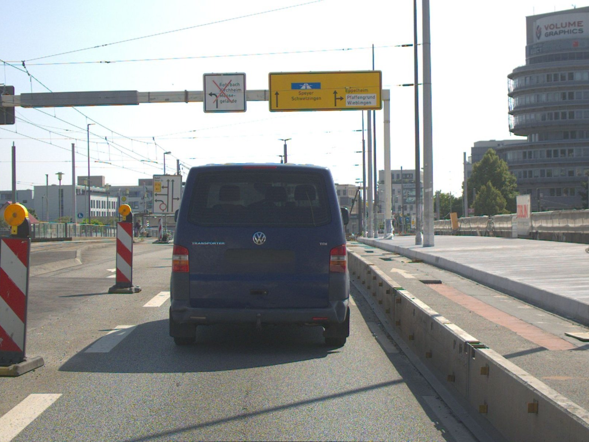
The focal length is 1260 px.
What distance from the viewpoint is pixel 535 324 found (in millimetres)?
17118

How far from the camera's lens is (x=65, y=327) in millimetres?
15357

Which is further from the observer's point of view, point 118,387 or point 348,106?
point 348,106

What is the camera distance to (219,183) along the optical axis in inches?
487

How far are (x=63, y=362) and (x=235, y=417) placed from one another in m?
3.13

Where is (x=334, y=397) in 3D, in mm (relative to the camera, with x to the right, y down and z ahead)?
(313, 1392, 10006)

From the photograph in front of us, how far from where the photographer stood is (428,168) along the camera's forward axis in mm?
47819

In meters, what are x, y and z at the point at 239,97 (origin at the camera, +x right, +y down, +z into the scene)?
(-2.81, -6.34, 64.93)

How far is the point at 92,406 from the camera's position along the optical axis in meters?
9.54

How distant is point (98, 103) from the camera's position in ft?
214

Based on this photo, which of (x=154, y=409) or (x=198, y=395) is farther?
(x=198, y=395)

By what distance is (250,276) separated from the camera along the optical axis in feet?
40.4

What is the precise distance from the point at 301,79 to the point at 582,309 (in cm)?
4777

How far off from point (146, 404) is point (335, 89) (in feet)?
184

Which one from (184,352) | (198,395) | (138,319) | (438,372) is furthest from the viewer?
(138,319)

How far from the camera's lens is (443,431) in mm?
8615

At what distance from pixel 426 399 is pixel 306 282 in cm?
264

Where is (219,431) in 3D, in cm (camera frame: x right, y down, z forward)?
(-50, 140, 845)

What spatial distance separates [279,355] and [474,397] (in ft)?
13.0

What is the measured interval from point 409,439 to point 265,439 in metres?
0.94

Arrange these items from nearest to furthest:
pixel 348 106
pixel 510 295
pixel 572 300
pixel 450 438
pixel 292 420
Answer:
pixel 450 438, pixel 292 420, pixel 572 300, pixel 510 295, pixel 348 106

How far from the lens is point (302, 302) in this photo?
12.3 meters

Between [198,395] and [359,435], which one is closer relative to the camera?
[359,435]
